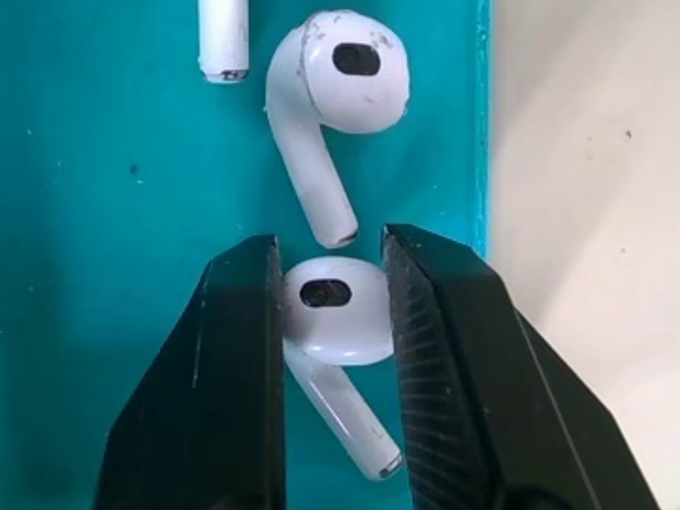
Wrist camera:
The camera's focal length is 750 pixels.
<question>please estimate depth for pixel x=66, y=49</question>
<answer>Maybe 10.7 cm.</answer>
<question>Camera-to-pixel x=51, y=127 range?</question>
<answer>11.0 cm, roughly.</answer>
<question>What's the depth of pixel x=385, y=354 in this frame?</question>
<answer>About 10.2 cm.</answer>
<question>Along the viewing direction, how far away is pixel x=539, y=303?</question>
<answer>The depth is 14.2 cm.</answer>
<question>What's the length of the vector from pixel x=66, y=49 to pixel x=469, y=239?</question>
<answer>It comes to 7.2 cm.</answer>
